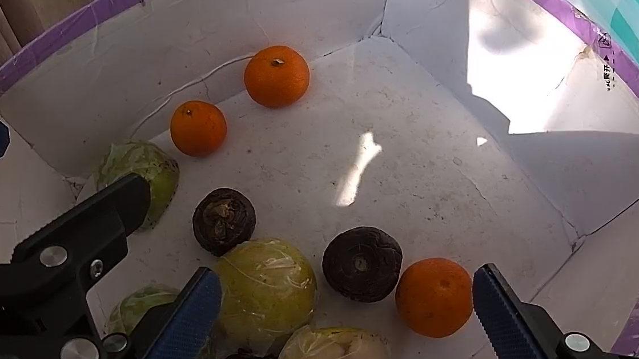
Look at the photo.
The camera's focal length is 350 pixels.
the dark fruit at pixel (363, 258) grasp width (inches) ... 1.6
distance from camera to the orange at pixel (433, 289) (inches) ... 6.3
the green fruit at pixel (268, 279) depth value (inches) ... 6.1
